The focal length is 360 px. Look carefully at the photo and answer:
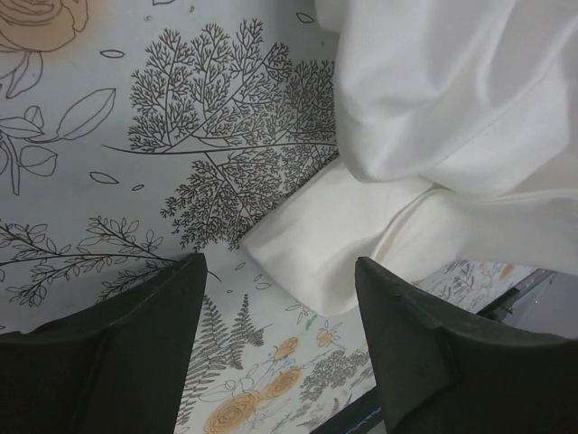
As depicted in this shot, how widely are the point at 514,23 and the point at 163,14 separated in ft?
0.411

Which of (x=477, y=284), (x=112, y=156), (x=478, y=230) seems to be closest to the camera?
(x=112, y=156)

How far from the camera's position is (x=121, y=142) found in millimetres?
109

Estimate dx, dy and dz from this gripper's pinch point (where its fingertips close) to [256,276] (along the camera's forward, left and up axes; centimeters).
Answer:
(2.8, 1.1, -1.0)

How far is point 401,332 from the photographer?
0.091 m

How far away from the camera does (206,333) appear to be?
0.581ft

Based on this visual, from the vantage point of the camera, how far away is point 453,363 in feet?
0.209

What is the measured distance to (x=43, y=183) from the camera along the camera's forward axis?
102 millimetres

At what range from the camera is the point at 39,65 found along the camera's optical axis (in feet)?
0.291

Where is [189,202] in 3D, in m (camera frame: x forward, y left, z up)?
(0.134, 0.035, 0.007)

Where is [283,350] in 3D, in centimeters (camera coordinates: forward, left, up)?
(22.9, -0.1, -8.4)

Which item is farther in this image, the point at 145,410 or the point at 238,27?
the point at 238,27

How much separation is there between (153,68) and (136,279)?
0.256 feet

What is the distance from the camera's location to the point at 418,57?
116mm

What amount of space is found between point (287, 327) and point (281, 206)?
9.1cm

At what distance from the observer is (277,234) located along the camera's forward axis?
0.559ft

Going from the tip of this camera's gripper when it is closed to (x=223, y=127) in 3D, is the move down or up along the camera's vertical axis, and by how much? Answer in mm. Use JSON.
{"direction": "up", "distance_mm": 51}

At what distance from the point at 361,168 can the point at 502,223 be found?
0.503 ft

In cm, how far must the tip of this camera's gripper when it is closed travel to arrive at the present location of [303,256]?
4.0

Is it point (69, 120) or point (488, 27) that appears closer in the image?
point (69, 120)

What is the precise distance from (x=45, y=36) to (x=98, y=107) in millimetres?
20

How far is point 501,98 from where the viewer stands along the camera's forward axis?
129mm

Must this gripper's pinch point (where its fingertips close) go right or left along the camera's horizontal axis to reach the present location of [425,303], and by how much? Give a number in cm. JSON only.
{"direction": "right", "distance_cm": 3.9}

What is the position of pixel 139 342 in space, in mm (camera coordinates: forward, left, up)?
(82, 33, -28)

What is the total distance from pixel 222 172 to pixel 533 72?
0.120 m

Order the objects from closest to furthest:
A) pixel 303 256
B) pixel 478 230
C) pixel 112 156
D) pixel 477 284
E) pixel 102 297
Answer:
pixel 112 156 → pixel 102 297 → pixel 303 256 → pixel 478 230 → pixel 477 284
